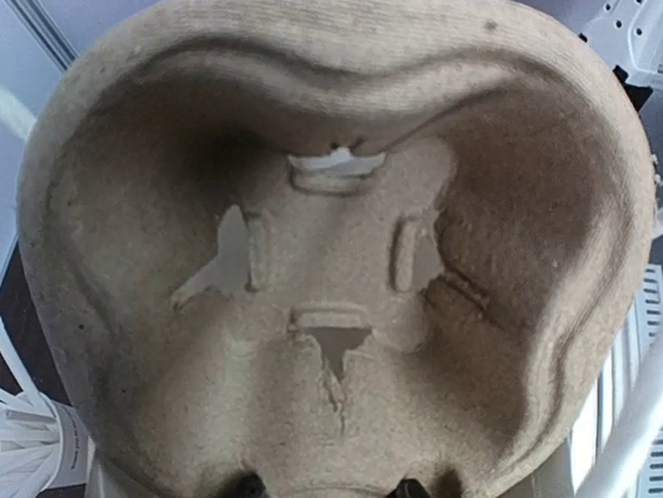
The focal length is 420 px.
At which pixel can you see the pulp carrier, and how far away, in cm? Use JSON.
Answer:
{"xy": [339, 282], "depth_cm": 10.1}

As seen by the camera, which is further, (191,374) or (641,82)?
(641,82)

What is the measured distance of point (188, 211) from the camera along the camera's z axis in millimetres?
81

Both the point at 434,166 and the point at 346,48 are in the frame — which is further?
the point at 434,166

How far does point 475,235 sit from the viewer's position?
86mm

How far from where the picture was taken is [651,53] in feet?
0.790

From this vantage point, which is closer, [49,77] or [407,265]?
[407,265]

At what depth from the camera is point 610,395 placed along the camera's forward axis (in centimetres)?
30.1

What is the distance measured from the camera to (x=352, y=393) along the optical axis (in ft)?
0.316

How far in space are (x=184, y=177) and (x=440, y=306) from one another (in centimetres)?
6.4

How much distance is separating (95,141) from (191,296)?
0.143 ft

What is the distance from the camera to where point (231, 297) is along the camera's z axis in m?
0.098

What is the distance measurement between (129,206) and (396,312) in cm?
6.7

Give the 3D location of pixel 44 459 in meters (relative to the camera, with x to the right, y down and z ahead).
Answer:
(-0.227, 0.162, 0.249)

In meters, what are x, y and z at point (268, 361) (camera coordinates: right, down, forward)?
(-0.015, 0.027, 0.099)

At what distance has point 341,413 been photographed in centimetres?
9.3

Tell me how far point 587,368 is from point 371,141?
0.182ft

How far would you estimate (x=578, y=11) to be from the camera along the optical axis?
0.453 metres
